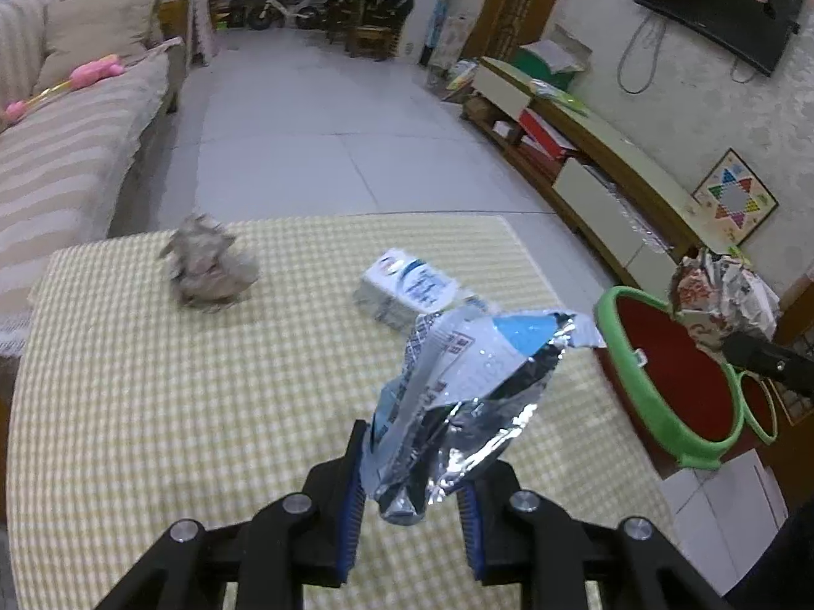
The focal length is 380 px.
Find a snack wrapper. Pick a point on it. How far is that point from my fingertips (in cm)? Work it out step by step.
Where the fingertips would meet: pixel (412, 435), depth ~ 13.1 cm
Snack wrapper: pixel (475, 375), depth ~ 8.4 cm
Ahead = object depth - fingertip depth = 8.4 - 13.1 = -4.7 cm
Right of the fingertips ~ 1.4 cm
Down from the fingertips ~ -2.6 cm
Distance = sqrt(ahead**2 + right**2 + down**2) = sqrt((-4.7)**2 + 1.4**2 + (-2.6)**2) = 5.6 cm
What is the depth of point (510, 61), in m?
1.787
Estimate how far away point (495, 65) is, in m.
1.531
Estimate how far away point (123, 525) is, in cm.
16.3
